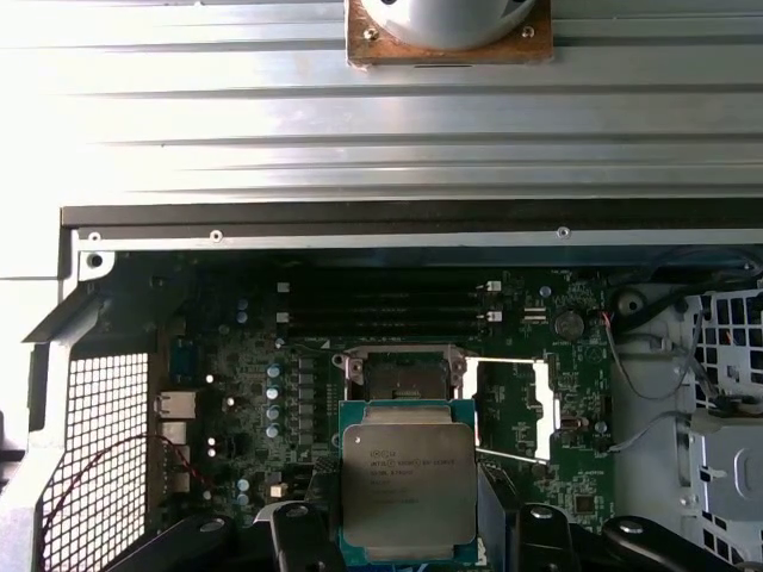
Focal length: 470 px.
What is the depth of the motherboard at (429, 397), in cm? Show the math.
Physical size ≈ 28.8 cm
Edge pixels: (194, 396), (609, 399)
Size in the image = √((609 - 194)² + (399 - 396)²) = 415 px
Depth = focal length · physical size / size in the image = 470 · 28.8 / 415 = 32.6 cm
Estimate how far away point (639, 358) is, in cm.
35.0
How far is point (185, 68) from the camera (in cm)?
37.4
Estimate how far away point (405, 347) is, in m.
0.335
